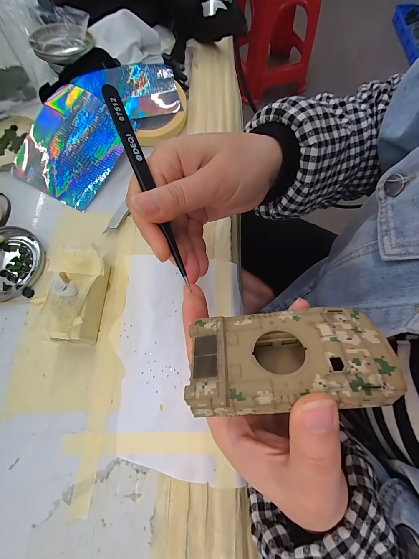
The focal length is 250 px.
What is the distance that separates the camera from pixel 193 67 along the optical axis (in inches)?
13.81

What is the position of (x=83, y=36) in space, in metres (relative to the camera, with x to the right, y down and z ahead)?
(-0.177, -0.340, 0.352)

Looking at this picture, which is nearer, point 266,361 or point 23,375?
point 266,361

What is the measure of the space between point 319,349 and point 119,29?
46.2 cm

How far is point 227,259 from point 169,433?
161mm

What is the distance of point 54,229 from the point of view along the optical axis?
27.0cm

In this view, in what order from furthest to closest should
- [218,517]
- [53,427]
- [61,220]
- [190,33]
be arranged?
[190,33], [61,220], [53,427], [218,517]

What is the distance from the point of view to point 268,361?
14.1 cm

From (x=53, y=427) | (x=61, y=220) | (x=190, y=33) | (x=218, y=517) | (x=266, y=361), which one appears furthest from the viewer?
(x=190, y=33)

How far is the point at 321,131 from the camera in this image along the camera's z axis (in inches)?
7.44

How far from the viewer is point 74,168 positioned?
0.29 m

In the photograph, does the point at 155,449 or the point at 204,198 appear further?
the point at 155,449

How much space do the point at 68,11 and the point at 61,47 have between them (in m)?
0.06

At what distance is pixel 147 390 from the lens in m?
0.21

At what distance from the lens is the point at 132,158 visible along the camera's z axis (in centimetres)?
15.5

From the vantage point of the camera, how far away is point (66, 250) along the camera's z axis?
224 mm

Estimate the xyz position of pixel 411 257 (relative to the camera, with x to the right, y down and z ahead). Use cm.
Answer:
(14.0, -1.5, 17.3)

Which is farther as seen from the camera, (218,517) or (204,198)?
(218,517)

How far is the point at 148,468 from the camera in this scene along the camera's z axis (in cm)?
19.4

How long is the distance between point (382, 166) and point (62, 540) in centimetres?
43.1

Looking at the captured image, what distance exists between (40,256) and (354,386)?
11.36 inches

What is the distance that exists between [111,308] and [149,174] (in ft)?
0.45

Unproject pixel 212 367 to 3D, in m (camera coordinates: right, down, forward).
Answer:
(0.002, 0.043, 0.123)
